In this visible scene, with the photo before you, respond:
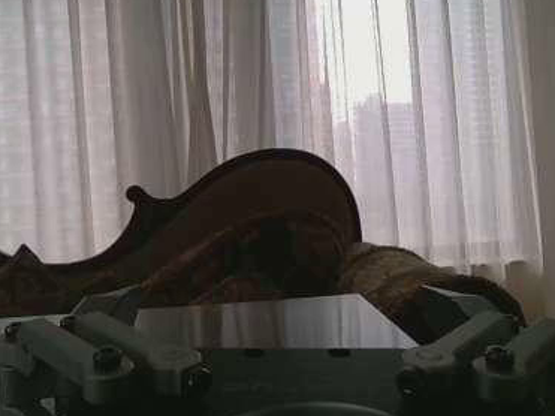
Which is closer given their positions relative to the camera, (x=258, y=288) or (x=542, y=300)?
(x=258, y=288)

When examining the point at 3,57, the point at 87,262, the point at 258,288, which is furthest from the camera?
the point at 3,57

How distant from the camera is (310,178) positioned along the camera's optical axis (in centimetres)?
206.2

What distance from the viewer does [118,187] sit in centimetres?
258.2

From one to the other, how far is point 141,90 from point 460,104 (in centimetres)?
149.6

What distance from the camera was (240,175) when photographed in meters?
2.05

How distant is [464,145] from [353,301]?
2120 mm

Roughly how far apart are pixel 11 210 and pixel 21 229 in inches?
3.87

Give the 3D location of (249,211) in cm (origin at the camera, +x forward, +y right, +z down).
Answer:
(200.8, -9.8, 1.0)

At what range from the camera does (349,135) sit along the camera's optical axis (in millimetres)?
2737

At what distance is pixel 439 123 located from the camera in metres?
2.77

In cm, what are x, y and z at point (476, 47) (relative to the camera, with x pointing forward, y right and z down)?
(277.7, 95.5, -77.4)

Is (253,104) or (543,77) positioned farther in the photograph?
(253,104)

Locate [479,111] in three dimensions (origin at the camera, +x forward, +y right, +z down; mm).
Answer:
(2795, 965, -464)

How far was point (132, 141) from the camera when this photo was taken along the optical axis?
259.9 centimetres

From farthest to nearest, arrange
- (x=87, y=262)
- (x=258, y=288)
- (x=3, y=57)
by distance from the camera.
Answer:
(x=3, y=57)
(x=87, y=262)
(x=258, y=288)

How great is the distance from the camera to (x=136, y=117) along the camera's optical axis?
2596 millimetres

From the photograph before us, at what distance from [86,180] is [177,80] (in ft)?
2.01

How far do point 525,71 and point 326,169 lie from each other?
1.35 meters

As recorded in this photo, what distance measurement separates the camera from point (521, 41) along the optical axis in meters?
2.80

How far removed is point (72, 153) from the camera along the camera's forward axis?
2.57 meters

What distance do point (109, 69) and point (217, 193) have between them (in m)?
0.95

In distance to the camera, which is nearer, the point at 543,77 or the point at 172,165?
the point at 543,77
